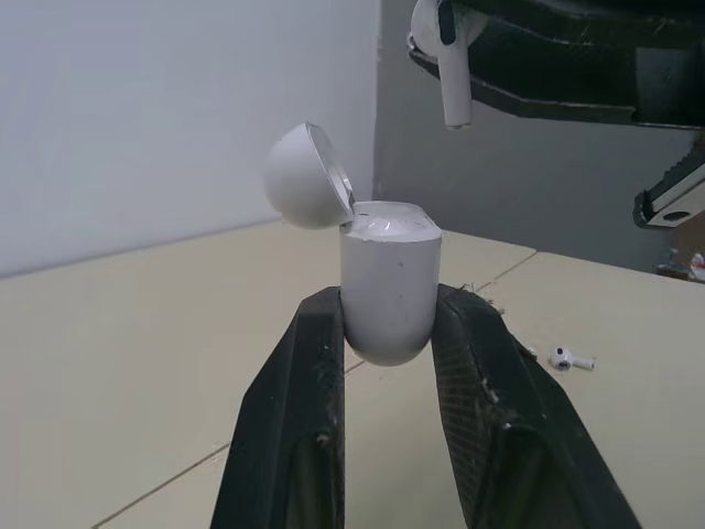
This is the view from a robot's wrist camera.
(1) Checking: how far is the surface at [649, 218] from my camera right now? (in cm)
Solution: about 11 cm
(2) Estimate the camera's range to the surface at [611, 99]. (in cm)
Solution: about 10 cm
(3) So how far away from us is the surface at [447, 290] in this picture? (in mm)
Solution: about 91 mm
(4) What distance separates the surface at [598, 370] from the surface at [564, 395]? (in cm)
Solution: about 31 cm
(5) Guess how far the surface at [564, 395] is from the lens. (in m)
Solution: about 0.06 m
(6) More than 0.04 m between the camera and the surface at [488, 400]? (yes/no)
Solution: yes
